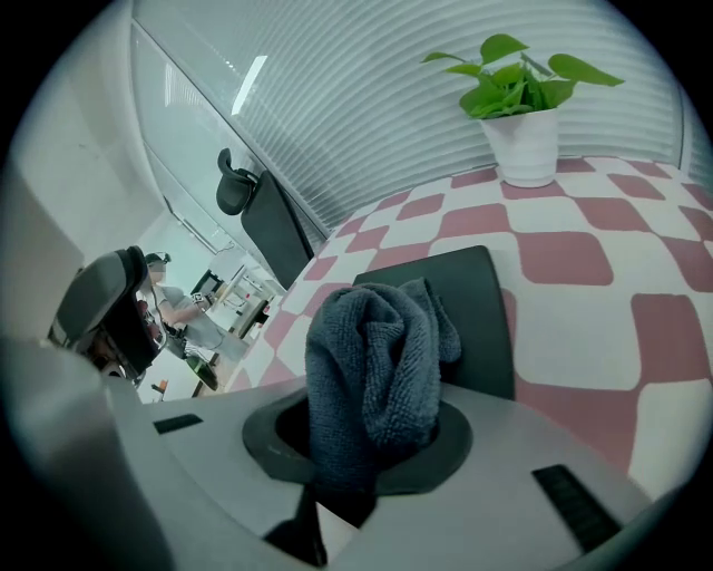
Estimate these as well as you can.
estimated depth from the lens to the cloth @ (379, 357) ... 6.5 centimetres
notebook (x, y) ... (479, 323)
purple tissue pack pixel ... not in this picture
